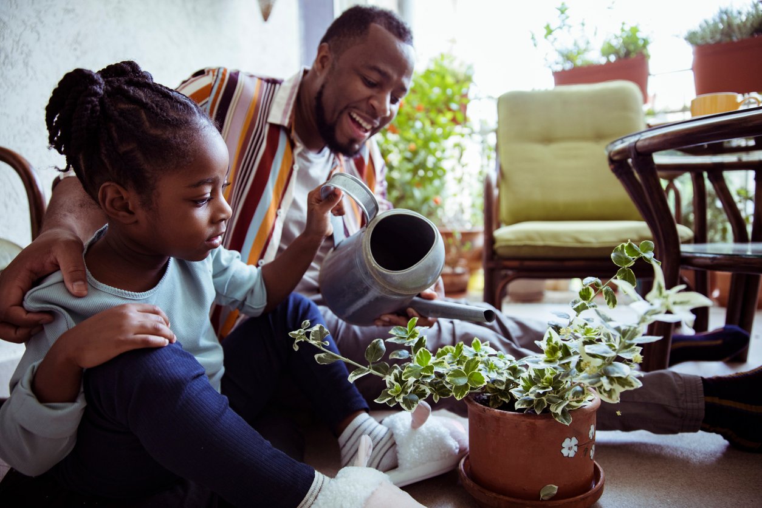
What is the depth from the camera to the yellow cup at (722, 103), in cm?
148.9
